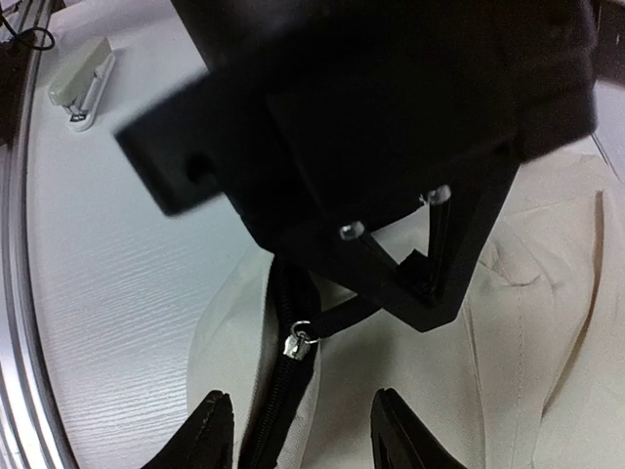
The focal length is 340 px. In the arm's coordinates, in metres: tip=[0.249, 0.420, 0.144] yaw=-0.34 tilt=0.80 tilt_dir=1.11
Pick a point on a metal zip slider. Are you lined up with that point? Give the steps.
Metal zip slider: pixel (298, 342)
Where the gripper would land if lowered straight down: (284, 369)
Error right in the picture ≈ -0.002 m
Error up in the picture ≈ 0.020 m
Picture right, in the arm's axes = (cos(yaw), sin(yaw)) = (cos(-0.34), sin(-0.34)) = (0.943, -0.333)
Picture up, in the arm's axes = (-sin(yaw), cos(yaw)) = (0.333, 0.943)
Move = error right × picture right + error up × picture up = -0.002 × (0.943, -0.333) + 0.020 × (0.333, 0.943) = (0.005, 0.020) m
New position = tip + move = (0.249, 0.420) + (0.005, 0.020) = (0.254, 0.440) m
Distance to move = √(0.005² + 0.020²) = 0.021 m
Lined up (within 0.02 m)? 0.021 ≥ 0.02, so no
